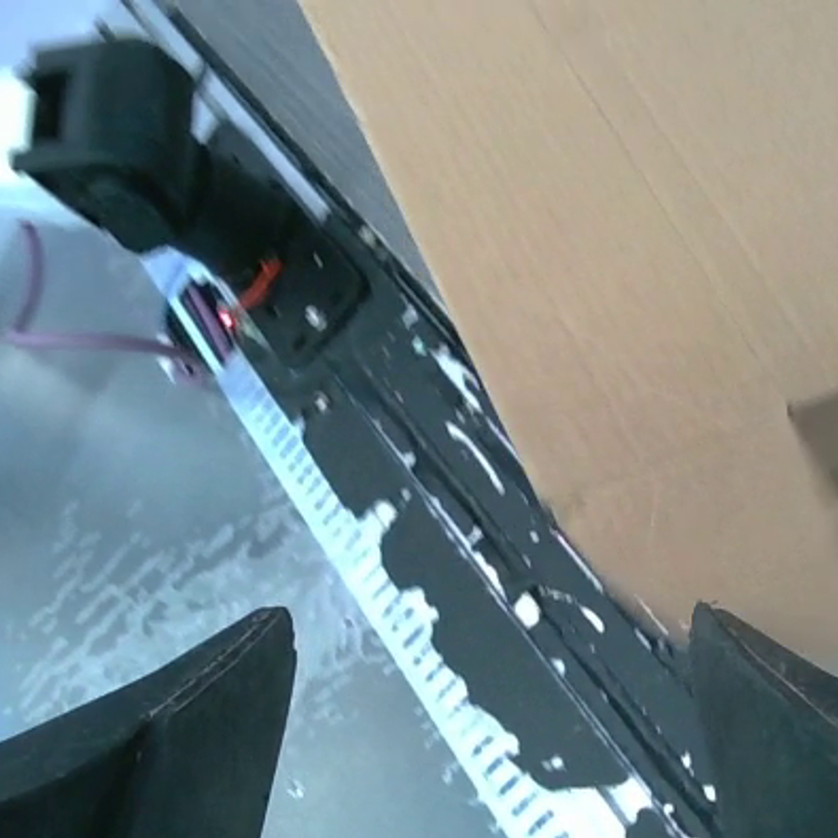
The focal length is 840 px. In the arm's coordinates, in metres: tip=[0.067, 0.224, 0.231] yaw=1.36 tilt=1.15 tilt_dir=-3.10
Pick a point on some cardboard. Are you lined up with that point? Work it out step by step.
Cardboard: pixel (773, 259)
Where the gripper would land if lowered straight down: (761, 661)
Offset right in the image ≈ 0.045 m
Offset up in the image ≈ 0.085 m
Image right, in the arm's axes = (cos(yaw), sin(yaw)) = (cos(1.36), sin(1.36)) = (0.209, 0.978)
Image up, in the arm's axes = (-sin(yaw), cos(yaw)) = (-0.978, 0.209)
Move = offset right * image right + offset up * image up = 0.045 * (0.209, 0.978) + 0.085 * (-0.978, 0.209) = (-0.074, 0.062) m
Target = tip + move = (0.067, 0.224) + (-0.074, 0.062) = (-0.007, 0.286) m
Distance to move = sqrt((-0.074)^2 + 0.062^2) = 0.097 m
Lined up (within 0.02 m)? 0.097 >= 0.02, so no
